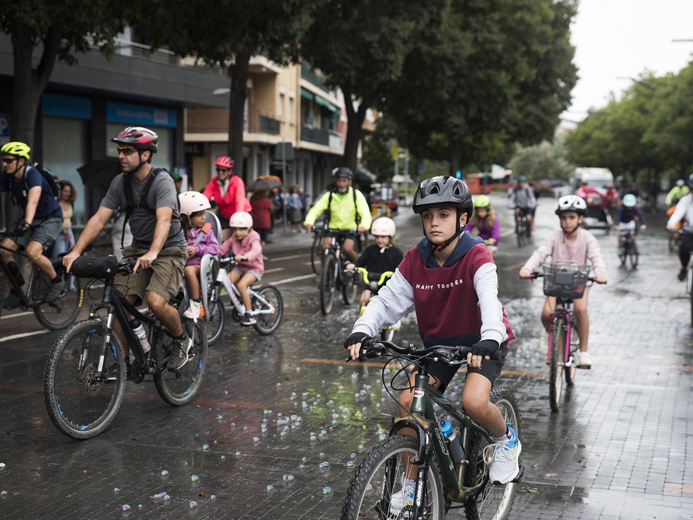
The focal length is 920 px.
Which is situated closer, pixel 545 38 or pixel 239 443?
pixel 239 443

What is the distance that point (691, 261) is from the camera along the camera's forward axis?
1197cm

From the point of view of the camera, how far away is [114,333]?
609cm

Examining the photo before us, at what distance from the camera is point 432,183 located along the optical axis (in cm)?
411

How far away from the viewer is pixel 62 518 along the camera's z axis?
4.57 metres

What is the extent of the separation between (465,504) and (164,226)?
10.3ft

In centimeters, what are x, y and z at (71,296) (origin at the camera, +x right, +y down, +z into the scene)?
(-313, 41, 1045)

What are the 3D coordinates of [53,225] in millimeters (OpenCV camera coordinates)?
(-3233, -378, 10116)

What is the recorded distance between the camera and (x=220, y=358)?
9.10m

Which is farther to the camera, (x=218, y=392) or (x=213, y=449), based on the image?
(x=218, y=392)

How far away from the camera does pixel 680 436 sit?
6.41 meters

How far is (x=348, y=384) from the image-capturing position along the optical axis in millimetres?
7985

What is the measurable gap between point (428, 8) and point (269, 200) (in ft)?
29.5

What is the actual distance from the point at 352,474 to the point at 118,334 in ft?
6.91

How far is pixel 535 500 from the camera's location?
5.01 meters

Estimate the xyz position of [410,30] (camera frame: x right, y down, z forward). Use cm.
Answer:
(185, -666, 2674)

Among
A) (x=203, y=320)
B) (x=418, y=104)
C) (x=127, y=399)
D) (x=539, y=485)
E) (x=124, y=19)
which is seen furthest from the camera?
(x=418, y=104)

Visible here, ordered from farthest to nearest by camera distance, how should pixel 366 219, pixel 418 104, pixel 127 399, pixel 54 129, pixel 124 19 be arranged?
pixel 418 104
pixel 54 129
pixel 124 19
pixel 366 219
pixel 127 399

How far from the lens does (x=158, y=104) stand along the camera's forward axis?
29.4m

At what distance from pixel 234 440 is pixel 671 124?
51843 millimetres

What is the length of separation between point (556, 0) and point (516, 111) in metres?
8.28

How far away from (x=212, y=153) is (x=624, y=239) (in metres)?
24.1

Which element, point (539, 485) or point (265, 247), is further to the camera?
point (265, 247)
